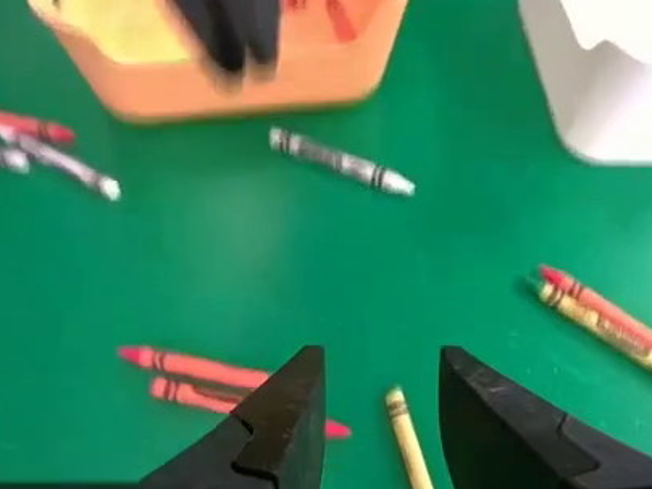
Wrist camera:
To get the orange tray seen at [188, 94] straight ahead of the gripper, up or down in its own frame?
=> The gripper should go up.
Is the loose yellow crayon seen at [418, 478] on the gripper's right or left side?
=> Right, judging by the image.
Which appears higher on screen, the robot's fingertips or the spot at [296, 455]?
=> In the picture, the robot's fingertips appear higher than the spot at [296, 455].
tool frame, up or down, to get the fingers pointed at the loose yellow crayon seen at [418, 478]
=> It's down.
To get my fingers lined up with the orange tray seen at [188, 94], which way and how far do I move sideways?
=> About 10.1 centimetres left.
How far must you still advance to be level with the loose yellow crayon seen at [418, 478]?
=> 8.7 centimetres or so.
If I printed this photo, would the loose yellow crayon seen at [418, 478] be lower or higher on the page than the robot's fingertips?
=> The loose yellow crayon seen at [418, 478] is lower in the photo.
